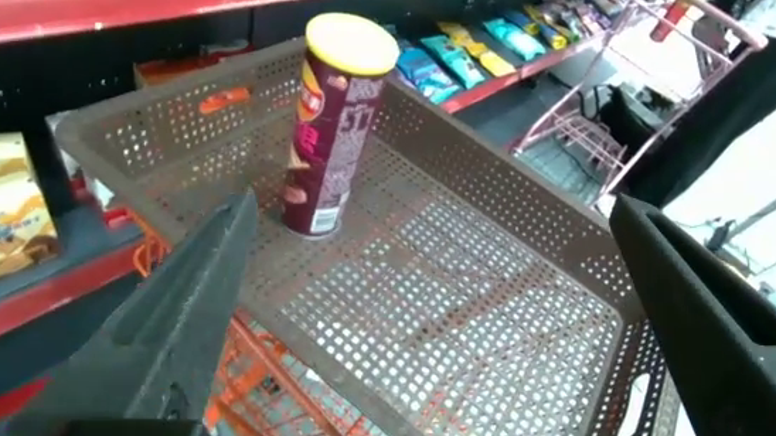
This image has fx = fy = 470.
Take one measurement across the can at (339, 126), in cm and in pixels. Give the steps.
True span ~ 20.6 cm
Edges: (325, 234), (355, 16)
Span in the image = sqrt((355 - 325)**2 + (234 - 16)**2) = 220 px
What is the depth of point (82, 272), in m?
0.656
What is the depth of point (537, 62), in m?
1.338
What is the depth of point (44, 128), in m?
0.690
